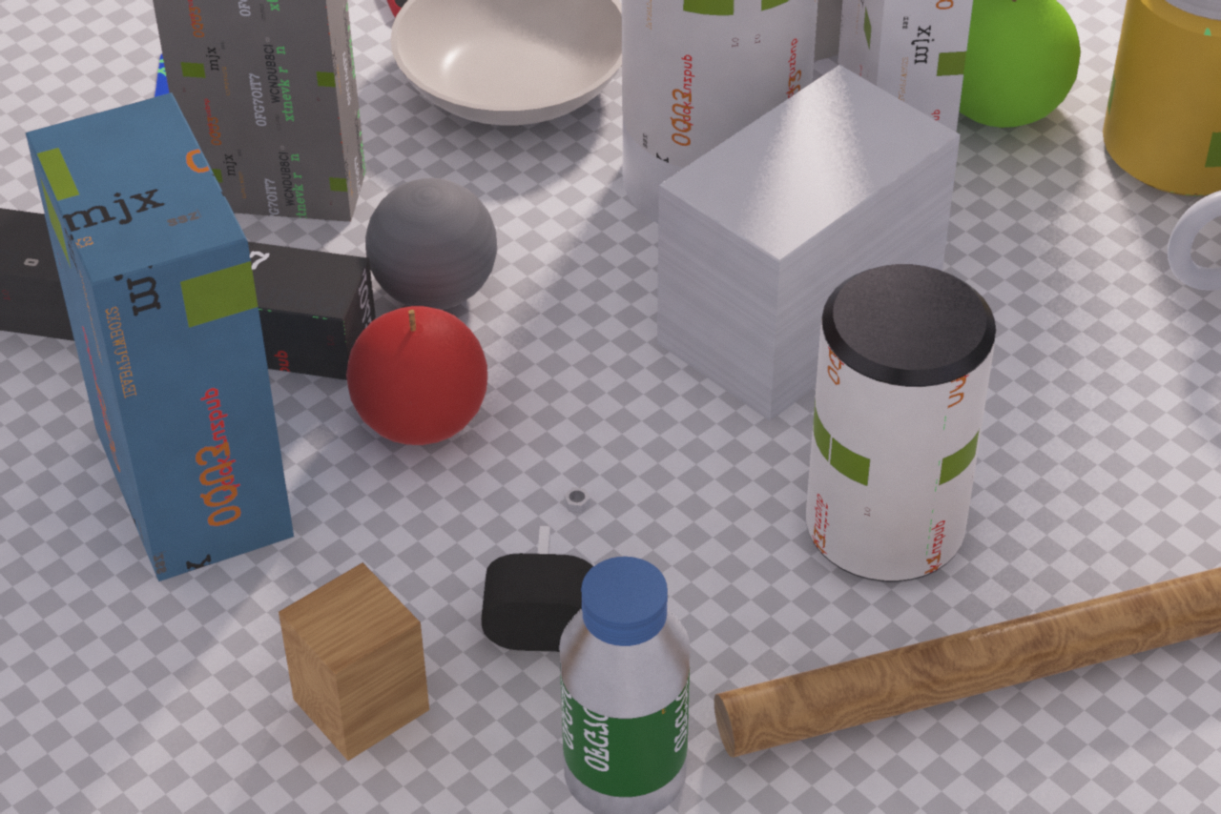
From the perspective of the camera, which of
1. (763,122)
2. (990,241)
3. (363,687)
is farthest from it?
(990,241)

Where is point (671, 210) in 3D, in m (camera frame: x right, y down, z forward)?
(0.025, -0.083, 0.997)

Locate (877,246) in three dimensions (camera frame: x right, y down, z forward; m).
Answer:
(0.114, -0.069, 1.014)

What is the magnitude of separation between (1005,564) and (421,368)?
254 mm

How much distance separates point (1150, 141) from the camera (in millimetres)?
1110

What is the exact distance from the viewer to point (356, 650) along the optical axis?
873 mm

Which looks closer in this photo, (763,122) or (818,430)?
(818,430)

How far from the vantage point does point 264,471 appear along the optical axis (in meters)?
0.950

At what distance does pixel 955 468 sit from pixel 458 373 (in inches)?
8.32

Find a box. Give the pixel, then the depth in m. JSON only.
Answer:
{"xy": [165, 332], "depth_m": 0.877}

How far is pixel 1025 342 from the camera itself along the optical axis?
106.1 centimetres

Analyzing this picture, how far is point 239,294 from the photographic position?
880 millimetres

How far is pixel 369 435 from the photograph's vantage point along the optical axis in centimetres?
102.4

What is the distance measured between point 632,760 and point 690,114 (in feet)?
1.081

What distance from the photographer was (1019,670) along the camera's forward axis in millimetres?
913

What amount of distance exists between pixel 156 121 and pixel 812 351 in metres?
0.296

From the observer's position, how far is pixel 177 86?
3.516ft
